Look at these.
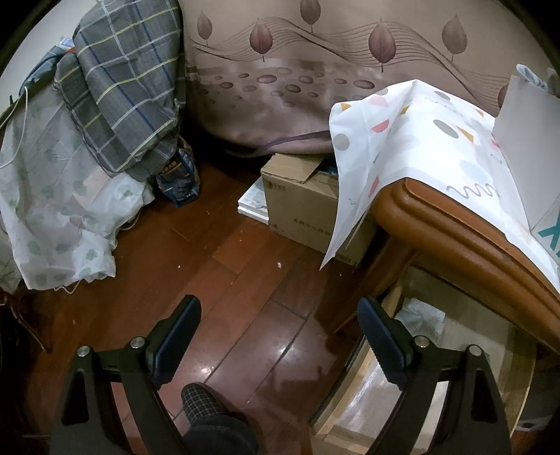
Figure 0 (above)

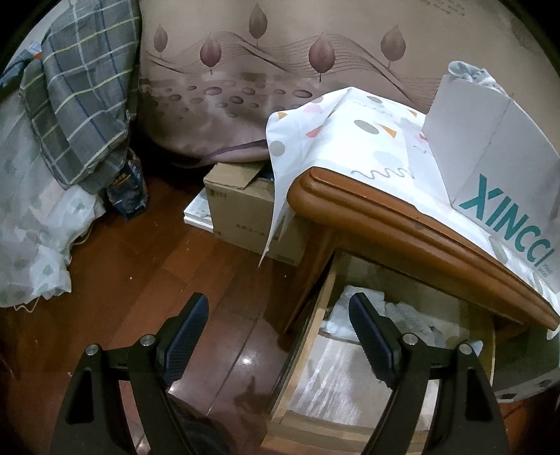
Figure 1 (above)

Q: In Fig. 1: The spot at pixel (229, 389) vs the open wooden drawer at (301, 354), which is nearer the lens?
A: The open wooden drawer at (301, 354).
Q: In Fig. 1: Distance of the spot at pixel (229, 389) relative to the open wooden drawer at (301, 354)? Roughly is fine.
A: Roughly 0.35 metres.
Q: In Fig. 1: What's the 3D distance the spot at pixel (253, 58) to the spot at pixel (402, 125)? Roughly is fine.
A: Roughly 0.36 metres.
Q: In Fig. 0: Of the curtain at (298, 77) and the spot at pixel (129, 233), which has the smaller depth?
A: The curtain at (298, 77).
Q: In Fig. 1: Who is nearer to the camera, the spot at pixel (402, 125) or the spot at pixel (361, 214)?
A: The spot at pixel (361, 214).
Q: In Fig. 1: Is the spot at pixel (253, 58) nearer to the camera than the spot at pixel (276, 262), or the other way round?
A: The spot at pixel (253, 58).
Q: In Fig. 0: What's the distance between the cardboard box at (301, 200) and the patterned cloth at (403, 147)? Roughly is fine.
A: Roughly 0.36 metres.
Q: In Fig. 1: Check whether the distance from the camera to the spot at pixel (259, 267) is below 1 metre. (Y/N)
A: Y.
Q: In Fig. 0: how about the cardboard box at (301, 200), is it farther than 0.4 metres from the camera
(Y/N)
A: Y.
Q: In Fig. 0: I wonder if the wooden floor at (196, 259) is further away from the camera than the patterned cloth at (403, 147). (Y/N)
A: Y.
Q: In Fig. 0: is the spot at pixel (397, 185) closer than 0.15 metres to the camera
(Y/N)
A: Y.
